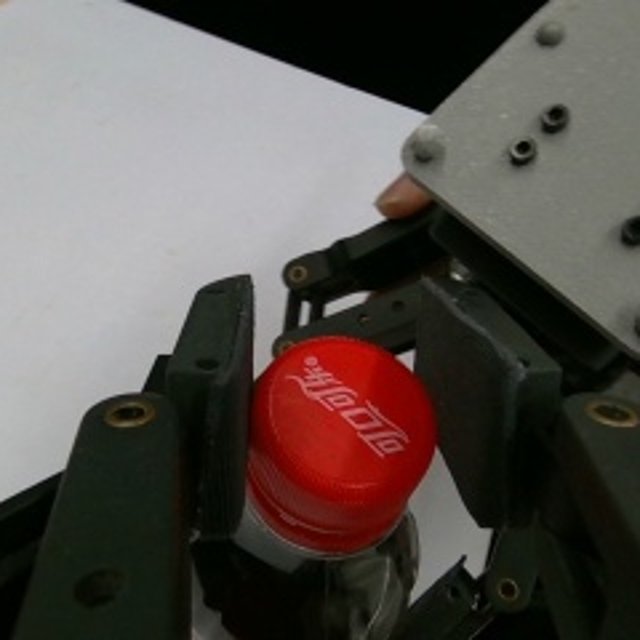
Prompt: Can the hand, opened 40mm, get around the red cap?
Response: Yes

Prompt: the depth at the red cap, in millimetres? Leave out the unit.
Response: 91

